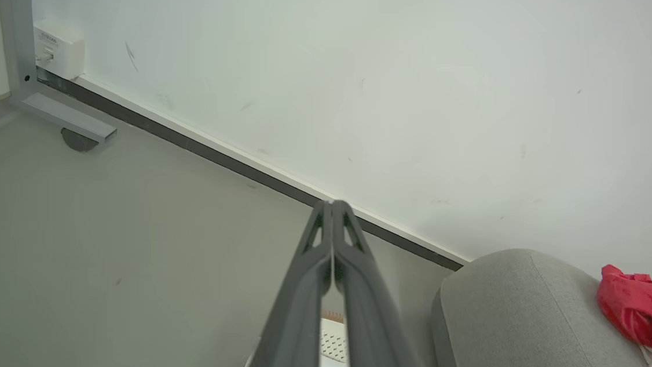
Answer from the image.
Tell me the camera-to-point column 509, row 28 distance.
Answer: About 20.9 inches.
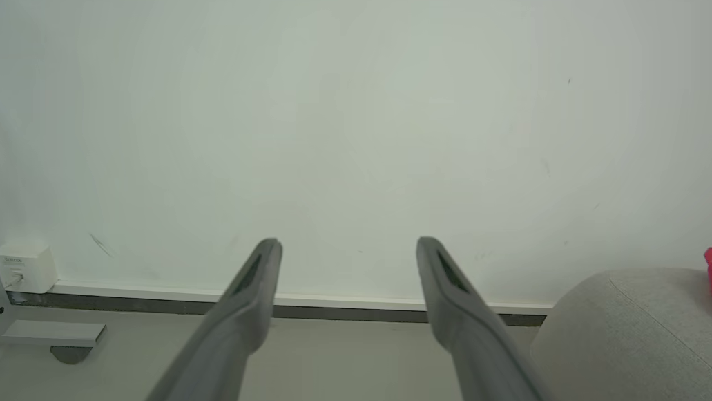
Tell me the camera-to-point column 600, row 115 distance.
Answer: About 26.9 inches.
